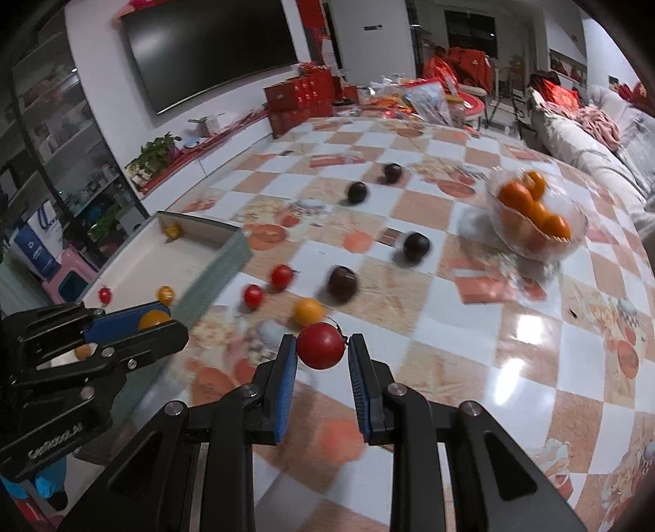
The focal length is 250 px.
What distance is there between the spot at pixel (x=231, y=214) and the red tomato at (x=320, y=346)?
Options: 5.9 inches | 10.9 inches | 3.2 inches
10.9 inches
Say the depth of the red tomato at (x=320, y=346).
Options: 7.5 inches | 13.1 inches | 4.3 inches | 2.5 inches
4.3 inches
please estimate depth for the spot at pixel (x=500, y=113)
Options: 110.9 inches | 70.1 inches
70.1 inches
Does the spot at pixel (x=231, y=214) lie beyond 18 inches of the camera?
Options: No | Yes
No
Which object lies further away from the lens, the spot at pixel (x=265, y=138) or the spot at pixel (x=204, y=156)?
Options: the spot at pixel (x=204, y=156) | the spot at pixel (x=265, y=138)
the spot at pixel (x=265, y=138)
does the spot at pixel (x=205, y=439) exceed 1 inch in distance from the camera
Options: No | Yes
Yes
